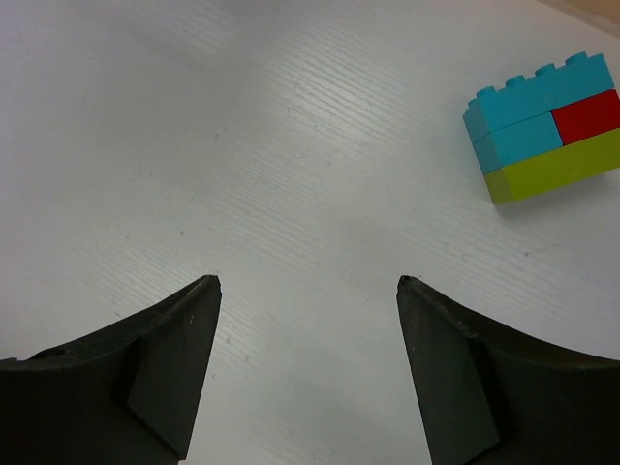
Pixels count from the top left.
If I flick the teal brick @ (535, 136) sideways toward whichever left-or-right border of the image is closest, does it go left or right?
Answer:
right
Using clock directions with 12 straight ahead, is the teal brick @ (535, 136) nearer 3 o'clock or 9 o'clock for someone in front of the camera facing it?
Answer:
9 o'clock
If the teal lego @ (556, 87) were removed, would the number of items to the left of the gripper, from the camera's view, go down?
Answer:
no
